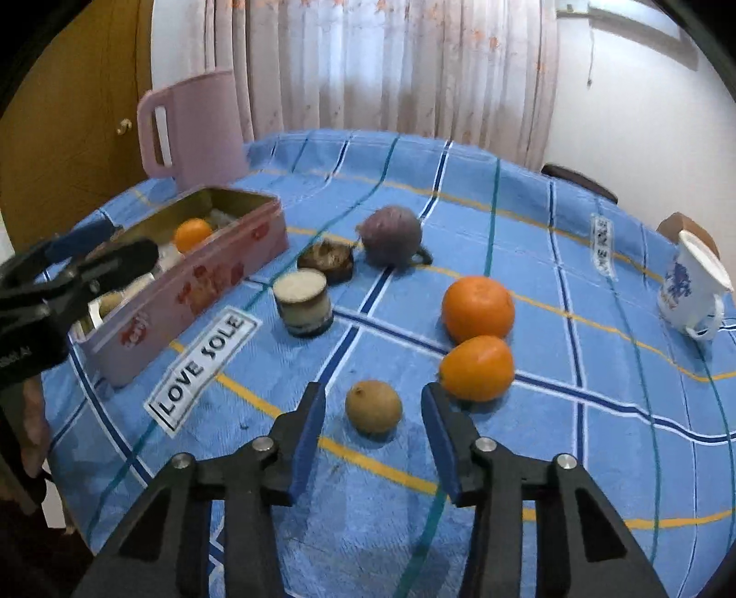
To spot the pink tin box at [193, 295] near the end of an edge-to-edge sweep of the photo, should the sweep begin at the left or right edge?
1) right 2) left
1

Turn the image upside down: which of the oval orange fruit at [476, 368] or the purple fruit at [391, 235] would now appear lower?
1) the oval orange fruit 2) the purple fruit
2

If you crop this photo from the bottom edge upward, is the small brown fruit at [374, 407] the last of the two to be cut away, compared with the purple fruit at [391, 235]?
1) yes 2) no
2

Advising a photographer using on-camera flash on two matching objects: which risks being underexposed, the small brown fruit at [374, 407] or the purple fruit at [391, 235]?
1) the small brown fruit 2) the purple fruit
2

